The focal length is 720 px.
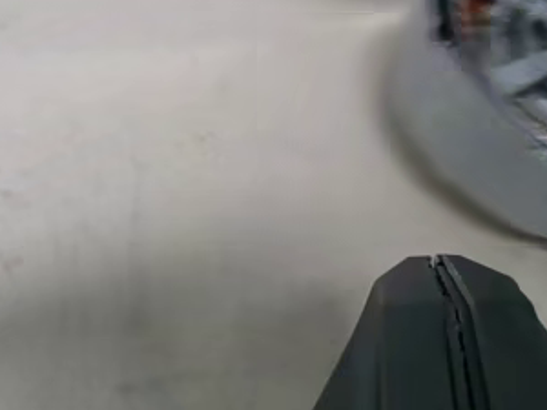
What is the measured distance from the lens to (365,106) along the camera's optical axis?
16.4 cm

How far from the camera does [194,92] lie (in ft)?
0.525

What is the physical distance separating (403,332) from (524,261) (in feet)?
0.264

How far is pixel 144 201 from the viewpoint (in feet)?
0.459

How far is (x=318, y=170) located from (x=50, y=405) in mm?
67

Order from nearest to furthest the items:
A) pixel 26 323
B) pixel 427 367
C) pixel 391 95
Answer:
pixel 427 367 < pixel 26 323 < pixel 391 95

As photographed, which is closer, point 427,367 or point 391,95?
point 427,367

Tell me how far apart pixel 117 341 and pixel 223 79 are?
0.221 ft

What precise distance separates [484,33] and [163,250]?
0.254 ft

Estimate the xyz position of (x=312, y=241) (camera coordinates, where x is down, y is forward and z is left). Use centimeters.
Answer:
(0.7, 13.7, -0.8)

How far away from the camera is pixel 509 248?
0.144 m

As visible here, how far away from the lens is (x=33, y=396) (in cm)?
11.5

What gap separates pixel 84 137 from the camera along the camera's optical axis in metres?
0.149

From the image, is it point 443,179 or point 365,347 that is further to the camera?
point 443,179

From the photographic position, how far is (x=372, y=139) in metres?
0.158

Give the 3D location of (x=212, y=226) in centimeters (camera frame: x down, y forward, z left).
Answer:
(0.4, 13.7, 1.1)

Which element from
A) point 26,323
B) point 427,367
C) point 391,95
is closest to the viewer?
point 427,367

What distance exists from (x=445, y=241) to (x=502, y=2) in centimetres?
5.4

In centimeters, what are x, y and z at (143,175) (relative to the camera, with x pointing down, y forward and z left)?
(-0.6, 14.4, 2.5)

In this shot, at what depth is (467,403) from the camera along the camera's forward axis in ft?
0.206

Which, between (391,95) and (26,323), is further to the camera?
(391,95)

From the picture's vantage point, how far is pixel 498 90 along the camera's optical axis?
13.6cm

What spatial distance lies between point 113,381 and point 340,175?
6.1 cm
